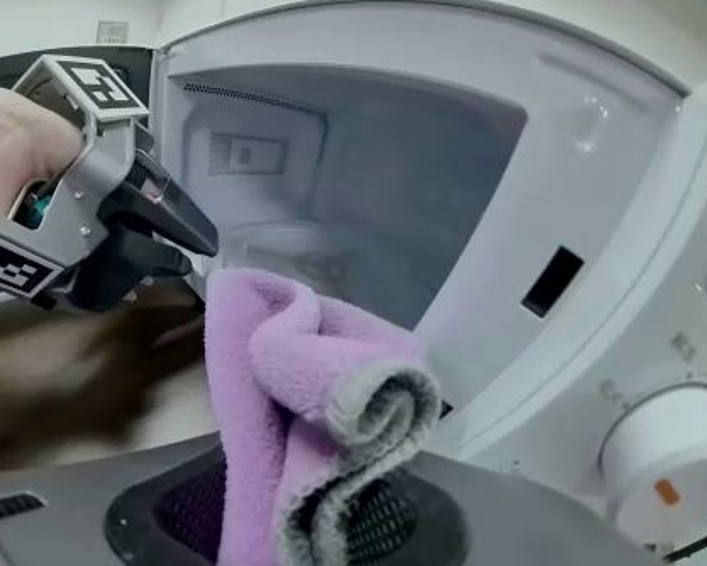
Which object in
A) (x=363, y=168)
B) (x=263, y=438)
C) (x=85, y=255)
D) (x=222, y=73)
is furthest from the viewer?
(x=363, y=168)

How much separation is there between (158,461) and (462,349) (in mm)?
120

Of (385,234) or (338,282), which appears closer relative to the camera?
(338,282)

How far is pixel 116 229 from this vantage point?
0.137m

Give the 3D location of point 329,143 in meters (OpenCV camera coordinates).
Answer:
(-0.031, -0.226, 0.393)

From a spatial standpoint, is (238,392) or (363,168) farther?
(363,168)

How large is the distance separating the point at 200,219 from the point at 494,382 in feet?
0.737

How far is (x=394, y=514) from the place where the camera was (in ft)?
0.207

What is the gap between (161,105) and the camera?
178 millimetres

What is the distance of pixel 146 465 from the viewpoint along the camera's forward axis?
50mm

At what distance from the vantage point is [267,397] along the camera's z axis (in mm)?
73

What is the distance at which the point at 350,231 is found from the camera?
427 mm

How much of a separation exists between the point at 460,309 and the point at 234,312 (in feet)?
0.294

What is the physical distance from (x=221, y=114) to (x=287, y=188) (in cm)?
16.9

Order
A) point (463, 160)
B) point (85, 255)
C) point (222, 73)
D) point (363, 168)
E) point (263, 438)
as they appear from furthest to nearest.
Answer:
1. point (363, 168)
2. point (463, 160)
3. point (222, 73)
4. point (85, 255)
5. point (263, 438)

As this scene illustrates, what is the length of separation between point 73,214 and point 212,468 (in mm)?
140

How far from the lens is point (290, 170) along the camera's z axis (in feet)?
1.293

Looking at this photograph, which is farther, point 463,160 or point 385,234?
point 385,234

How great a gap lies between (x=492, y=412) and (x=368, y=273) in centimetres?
25.2

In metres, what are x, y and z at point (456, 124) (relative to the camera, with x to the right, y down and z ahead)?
(0.122, -0.178, 0.272)

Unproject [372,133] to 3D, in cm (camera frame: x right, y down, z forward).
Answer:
(3.3, -21.4, 35.0)

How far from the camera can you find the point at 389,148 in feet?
1.142

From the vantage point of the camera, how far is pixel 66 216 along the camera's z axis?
3.06 inches
